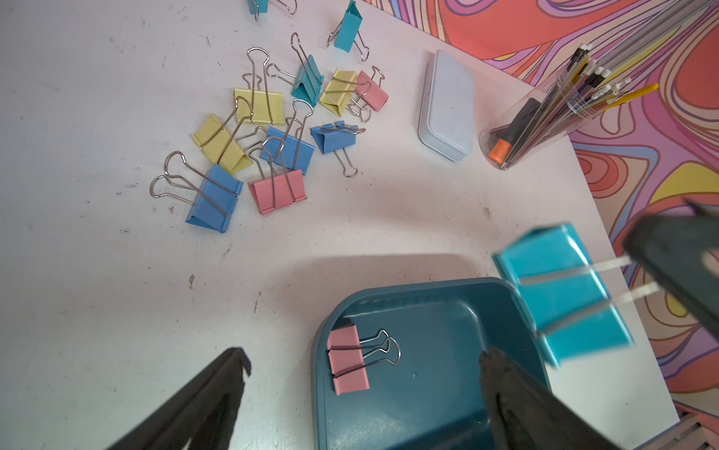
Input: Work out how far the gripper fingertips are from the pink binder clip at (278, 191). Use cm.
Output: 20.1 centimetres
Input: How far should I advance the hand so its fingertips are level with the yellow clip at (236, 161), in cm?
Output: 18.2 centimetres
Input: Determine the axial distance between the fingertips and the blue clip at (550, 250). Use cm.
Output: 2.7 centimetres
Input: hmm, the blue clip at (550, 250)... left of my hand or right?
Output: right
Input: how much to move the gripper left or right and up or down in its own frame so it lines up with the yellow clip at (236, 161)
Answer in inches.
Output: left: 4.8 inches; up: 1.0 inches
